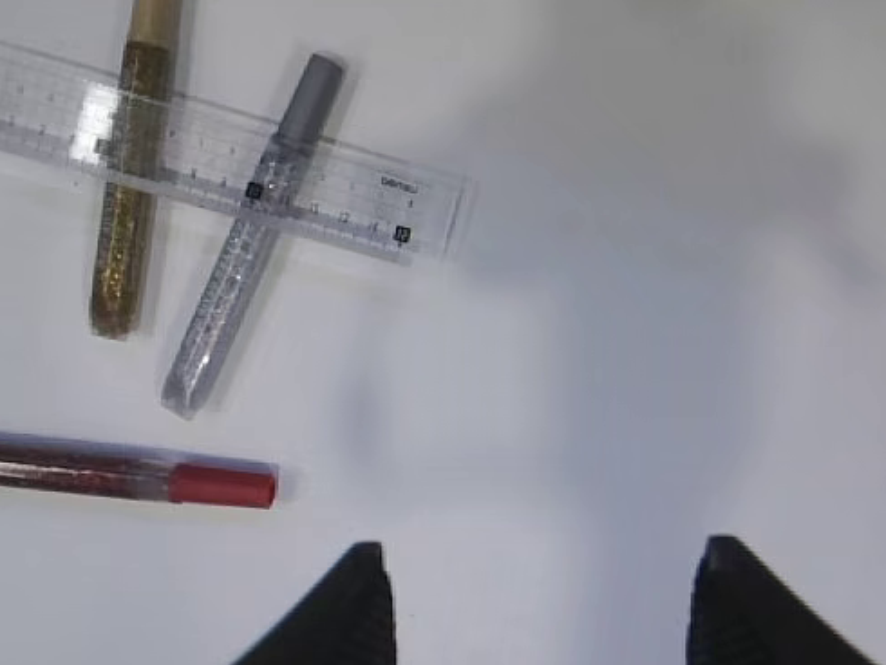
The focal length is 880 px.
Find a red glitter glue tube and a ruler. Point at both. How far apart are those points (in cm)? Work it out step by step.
Red glitter glue tube: at (8, 461), depth ≈ 30.2 cm
Ruler: at (35, 105), depth ≈ 30.2 cm
Difference in the image plane ≈ 12.1 cm
Depth difference = 30.2 − 30.2 = 0.0 cm
Distance = √(difference in the image plane² + depth difference²) = √(12.1² + 0.0²) = 12.1 cm
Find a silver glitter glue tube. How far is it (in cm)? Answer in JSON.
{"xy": [284, 163], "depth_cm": 30.3}
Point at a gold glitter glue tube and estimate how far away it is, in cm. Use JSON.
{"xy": [149, 55], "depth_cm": 29.6}
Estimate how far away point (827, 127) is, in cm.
32.1
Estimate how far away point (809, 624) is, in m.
0.093
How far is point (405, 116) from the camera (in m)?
0.312
